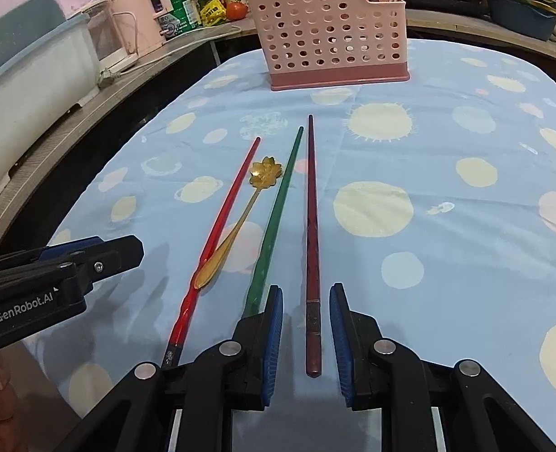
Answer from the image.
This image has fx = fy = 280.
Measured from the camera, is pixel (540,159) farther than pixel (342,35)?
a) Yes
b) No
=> b
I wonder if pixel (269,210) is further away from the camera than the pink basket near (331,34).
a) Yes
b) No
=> b
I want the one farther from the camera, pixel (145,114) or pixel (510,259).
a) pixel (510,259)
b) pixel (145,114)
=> b
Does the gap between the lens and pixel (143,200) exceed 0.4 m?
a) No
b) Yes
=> a
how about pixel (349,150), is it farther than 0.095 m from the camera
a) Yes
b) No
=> a
